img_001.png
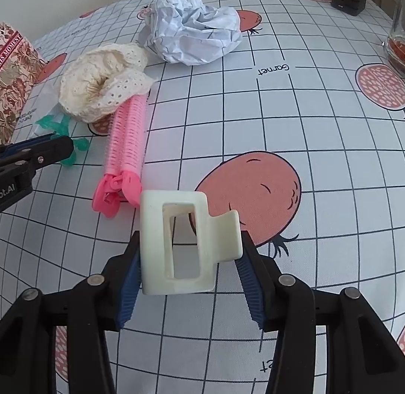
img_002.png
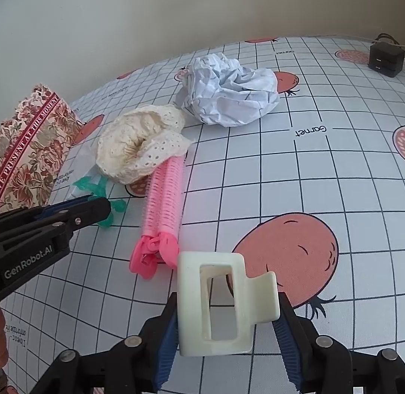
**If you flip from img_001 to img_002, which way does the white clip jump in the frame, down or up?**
down

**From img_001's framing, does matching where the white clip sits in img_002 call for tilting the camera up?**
yes

